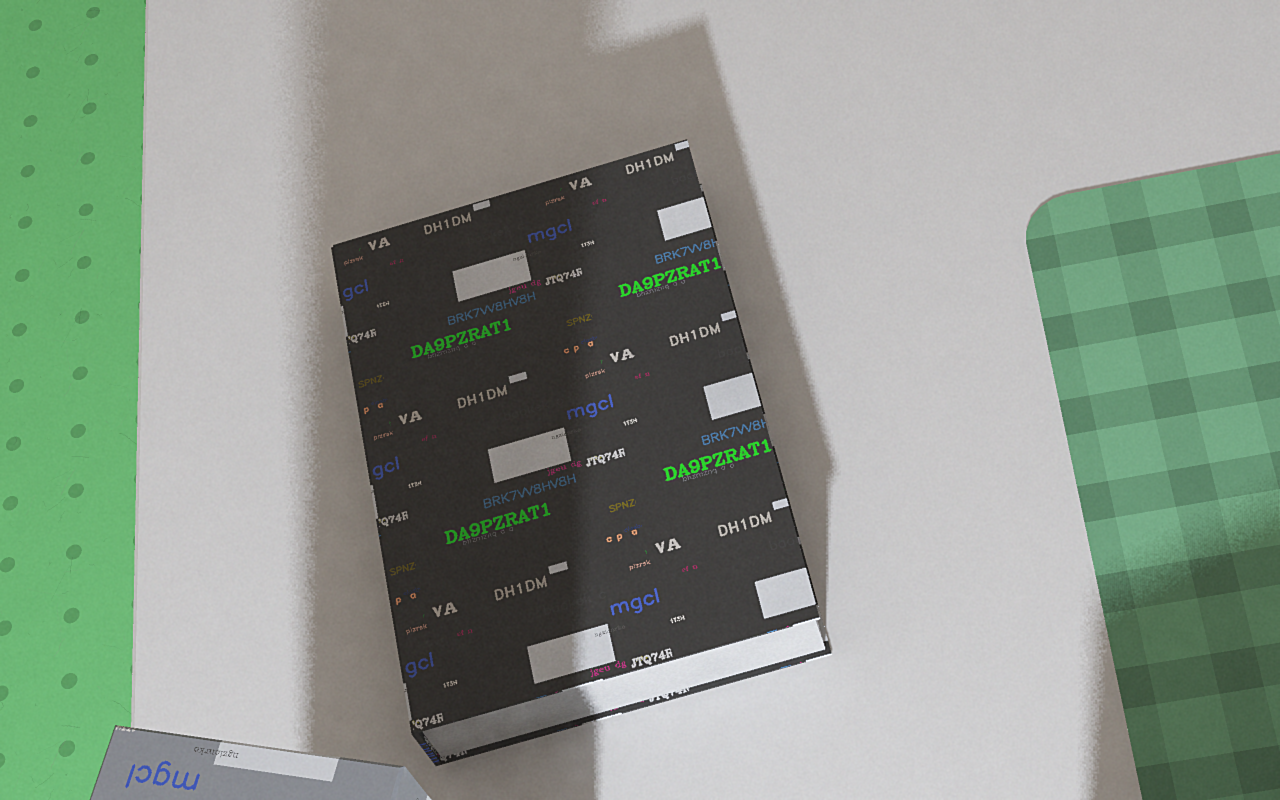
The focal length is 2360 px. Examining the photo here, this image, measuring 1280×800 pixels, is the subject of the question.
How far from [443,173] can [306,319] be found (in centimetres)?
7.4

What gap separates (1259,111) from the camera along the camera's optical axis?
2.592ft

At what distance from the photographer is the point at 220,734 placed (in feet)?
2.473

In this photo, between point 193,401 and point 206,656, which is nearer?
point 206,656

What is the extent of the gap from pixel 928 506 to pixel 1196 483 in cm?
8.3

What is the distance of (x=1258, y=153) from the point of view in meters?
0.782

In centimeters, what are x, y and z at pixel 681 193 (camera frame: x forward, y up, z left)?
(78.9, 6.9, -1.4)

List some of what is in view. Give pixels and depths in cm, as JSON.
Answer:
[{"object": "book", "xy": [569, 458], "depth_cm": 74.6}]

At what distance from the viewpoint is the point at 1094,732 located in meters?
0.693

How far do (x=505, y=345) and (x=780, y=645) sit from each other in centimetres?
13.9

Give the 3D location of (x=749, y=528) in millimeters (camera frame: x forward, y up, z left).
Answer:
(720, -39, -33)

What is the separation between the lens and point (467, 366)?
772 mm

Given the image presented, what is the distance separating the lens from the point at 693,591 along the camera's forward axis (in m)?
0.713

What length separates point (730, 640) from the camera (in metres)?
0.703

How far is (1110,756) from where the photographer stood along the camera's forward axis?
0.689 m

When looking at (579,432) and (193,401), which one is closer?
(579,432)

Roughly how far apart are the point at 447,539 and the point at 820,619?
0.119 m

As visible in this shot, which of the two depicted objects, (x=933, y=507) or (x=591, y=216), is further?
(x=591, y=216)
